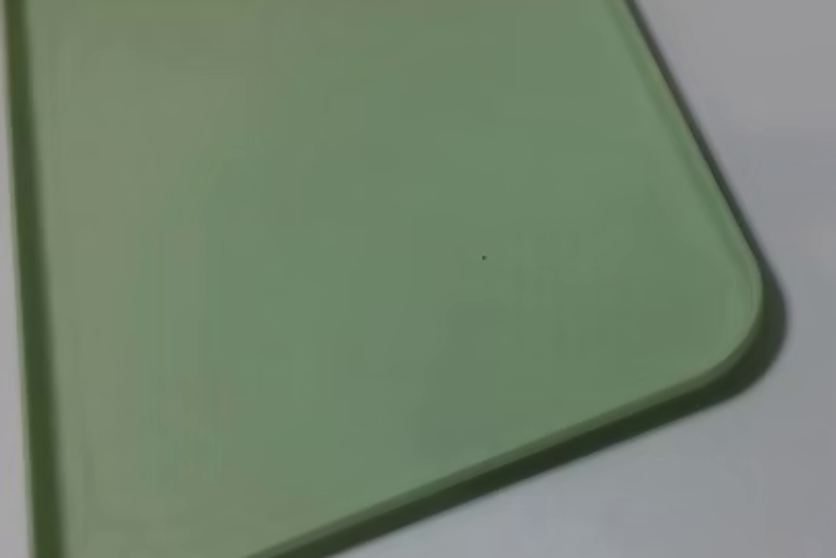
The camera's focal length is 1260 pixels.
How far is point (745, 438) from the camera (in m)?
0.391
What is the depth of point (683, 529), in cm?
38.1
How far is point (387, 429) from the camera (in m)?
0.427
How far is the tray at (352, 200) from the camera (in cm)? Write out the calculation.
True size ≈ 26.6 cm
Edges: (19, 303), (649, 51)
Apparent size = √((649 − 19)² + (303 − 51)²) = 679 px
Depth = focal length × true size ÷ apparent size = 1260 × 26.6 ÷ 679 = 49.4 cm
